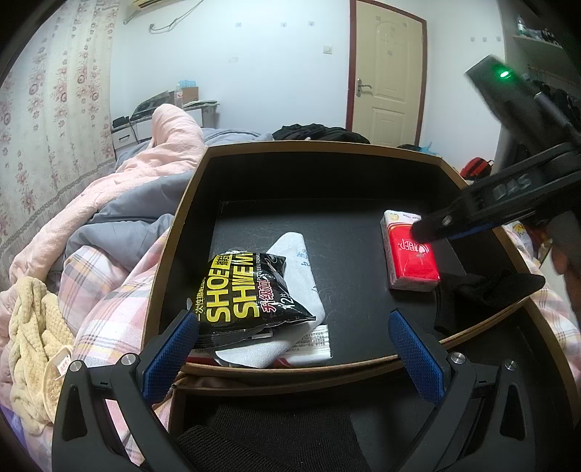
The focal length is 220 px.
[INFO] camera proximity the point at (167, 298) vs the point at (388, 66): the point at (167, 298)
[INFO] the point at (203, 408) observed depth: 11.8 centimetres
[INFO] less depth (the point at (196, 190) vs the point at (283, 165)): the point at (196, 190)
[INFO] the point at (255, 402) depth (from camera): 12.1 centimetres
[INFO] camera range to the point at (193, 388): 10.5 centimetres
